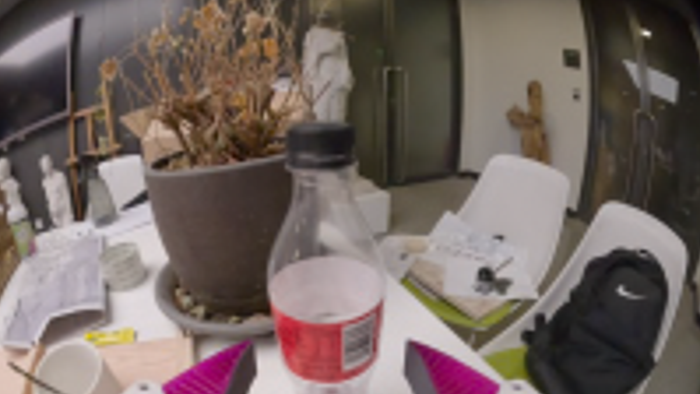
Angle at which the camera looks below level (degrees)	18
